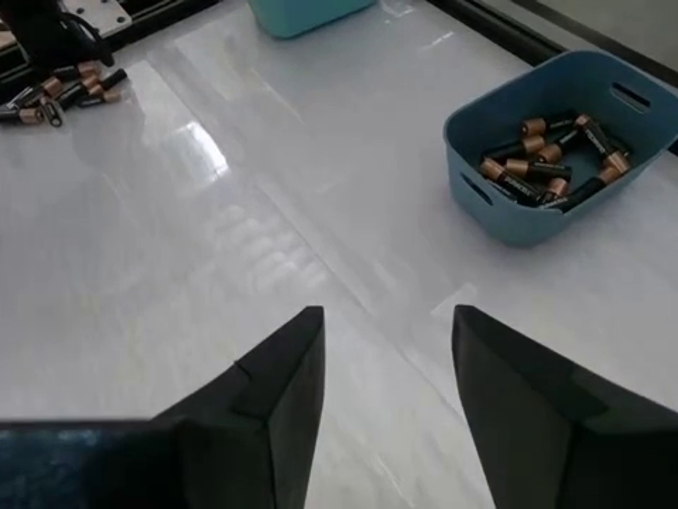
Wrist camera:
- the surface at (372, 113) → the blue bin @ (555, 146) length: 162 millimeters
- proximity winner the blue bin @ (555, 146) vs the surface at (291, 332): the surface at (291, 332)
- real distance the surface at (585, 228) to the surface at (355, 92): 241 millimeters
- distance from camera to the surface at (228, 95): 460 millimeters
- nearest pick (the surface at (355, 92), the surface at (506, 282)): the surface at (506, 282)
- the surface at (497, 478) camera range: 85 millimeters
